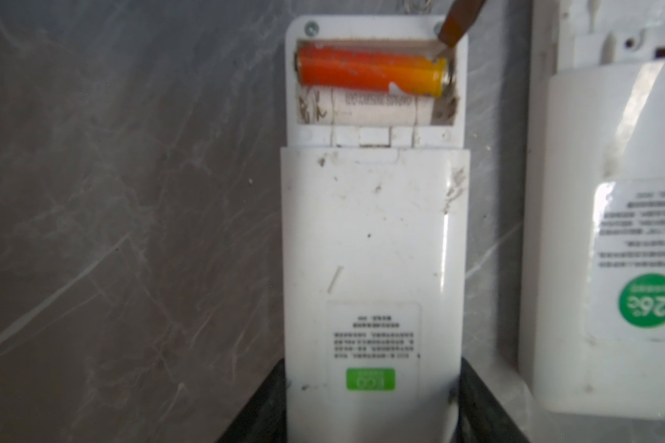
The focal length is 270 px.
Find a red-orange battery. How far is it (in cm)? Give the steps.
Location: (330, 66)
Edge pixels: (295, 62), (451, 77)
Apparent span = sqrt((451 - 295)^2 + (77 - 62)^2) = 157 px
True span: about 4.4 cm
Distance = focal length * true span / apparent span = 270 * 4.4 / 157 = 7.6 cm
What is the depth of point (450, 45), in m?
0.074
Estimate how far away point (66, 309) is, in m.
0.131
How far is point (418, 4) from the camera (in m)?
0.086
